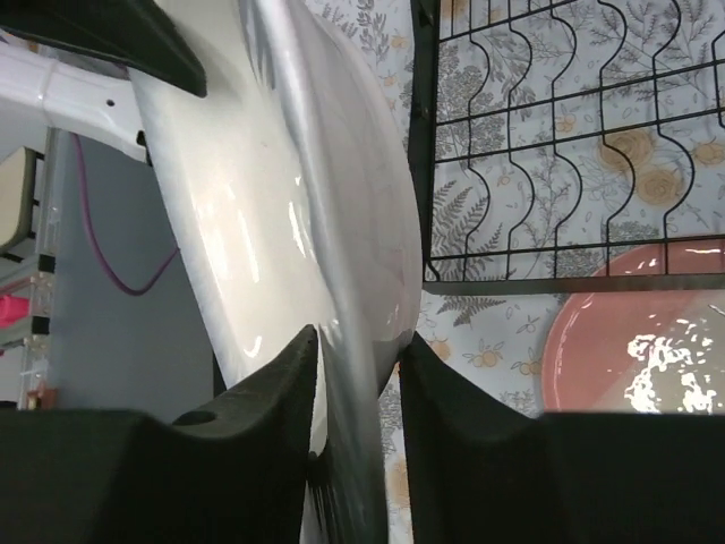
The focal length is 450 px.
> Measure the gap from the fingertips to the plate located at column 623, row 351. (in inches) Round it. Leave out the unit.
10
